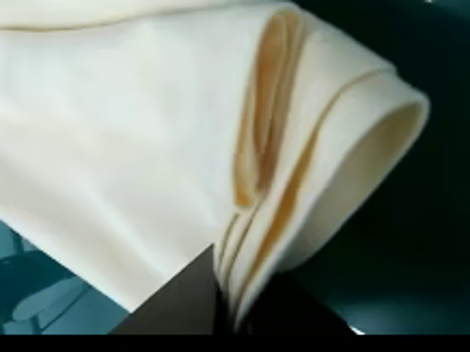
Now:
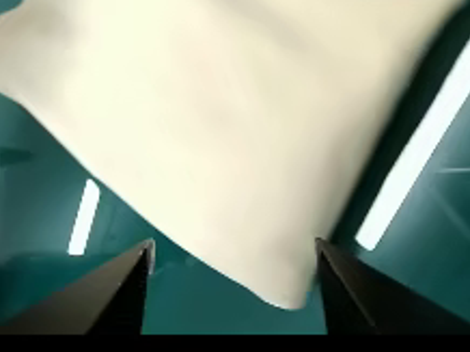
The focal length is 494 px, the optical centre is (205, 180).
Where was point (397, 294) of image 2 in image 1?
on the gripper
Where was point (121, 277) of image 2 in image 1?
on the gripper
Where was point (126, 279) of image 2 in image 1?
on the gripper
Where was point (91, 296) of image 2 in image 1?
on the gripper
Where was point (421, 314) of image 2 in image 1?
on the gripper
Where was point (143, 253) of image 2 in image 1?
on the gripper
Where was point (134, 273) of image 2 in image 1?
on the gripper
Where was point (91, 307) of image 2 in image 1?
on the gripper
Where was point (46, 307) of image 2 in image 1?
on the gripper
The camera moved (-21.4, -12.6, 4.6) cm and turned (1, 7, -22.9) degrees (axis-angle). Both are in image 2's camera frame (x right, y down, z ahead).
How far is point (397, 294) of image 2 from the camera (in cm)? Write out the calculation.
In image 1: it moves with the camera, so can't triangulate
Depth by eye ~ 12.0 cm
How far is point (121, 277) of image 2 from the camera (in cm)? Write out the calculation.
In image 1: it moves with the camera, so can't triangulate
Depth by eye ~ 13.8 cm
